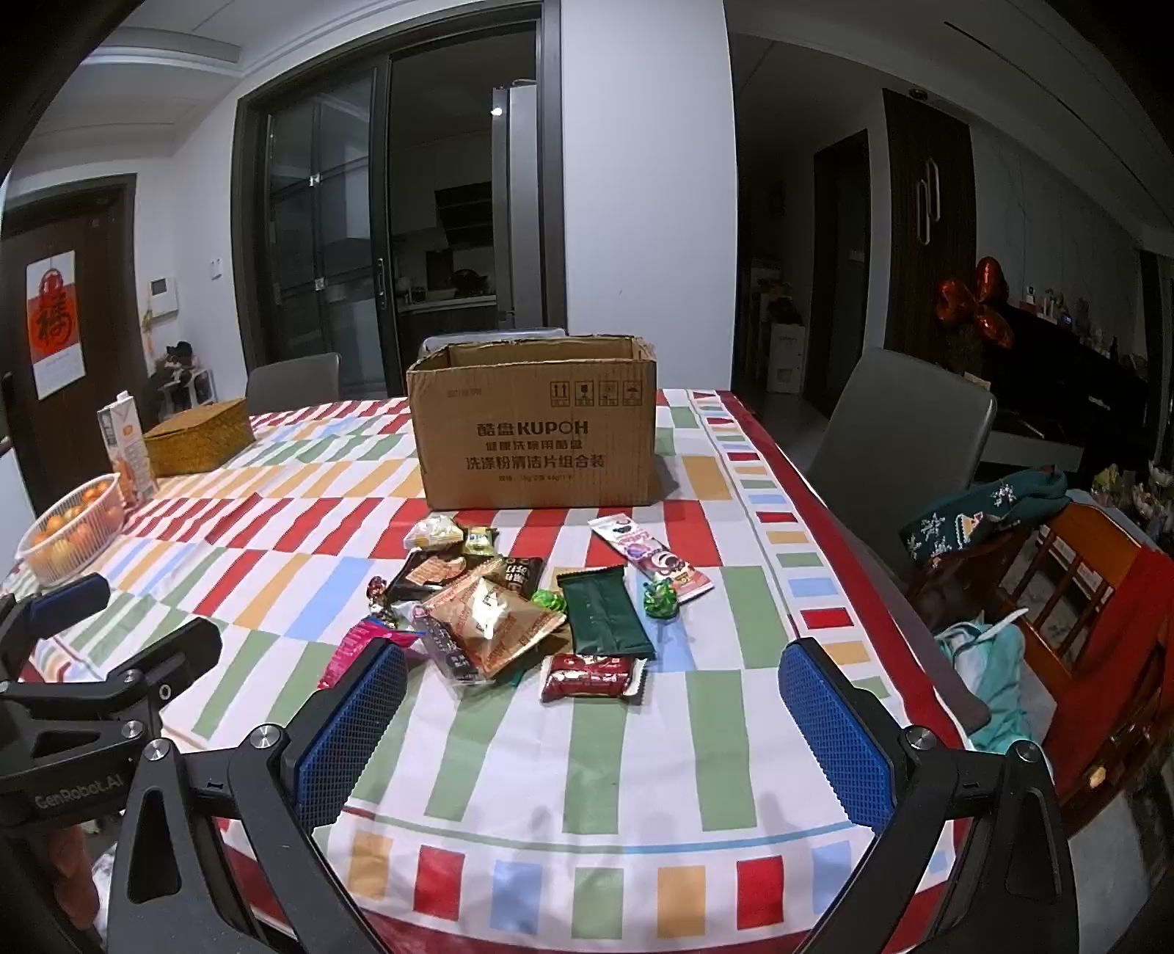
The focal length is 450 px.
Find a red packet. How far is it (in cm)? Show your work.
Pixel: (591, 677)
Endpoints: (541, 678), (643, 678)
Apparent size = 643 - 541 = 102 px
True size ~ 6.1 cm
Distance = focal length * true size / apparent size = 450 * 6.1 / 102 = 26.9 cm
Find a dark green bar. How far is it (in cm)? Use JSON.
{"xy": [605, 613], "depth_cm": 31.0}
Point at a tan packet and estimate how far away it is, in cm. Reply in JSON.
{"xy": [491, 617], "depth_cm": 27.4}
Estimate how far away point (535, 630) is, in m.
0.284
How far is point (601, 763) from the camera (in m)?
0.216
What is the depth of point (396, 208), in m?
3.005
